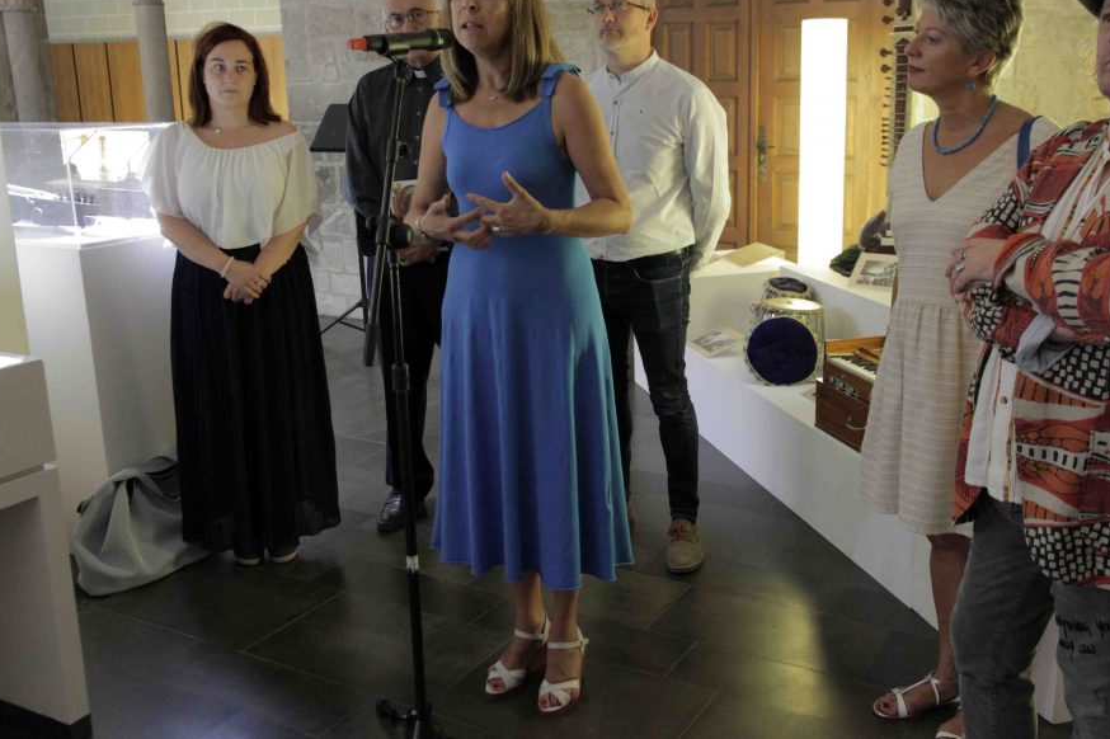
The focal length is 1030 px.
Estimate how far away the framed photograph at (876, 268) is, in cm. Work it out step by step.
Edge pixels: (852, 271), (896, 271)
Actual size ≈ 18.1 cm
Size in pixels = 896 - 852 = 44 px
Depth = focal length * actual size / size in pixels = 1030 * 18.1 / 44 = 423.7 cm
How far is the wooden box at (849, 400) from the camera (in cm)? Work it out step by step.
Edge pixels: (874, 336), (850, 449)
Actual size ≈ 36.5 cm
Size in pixels = sqrt((874 - 850)^2 + (449 - 336)^2) = 116 px
Depth = focal length * actual size / size in pixels = 1030 * 36.5 / 116 = 324.1 cm
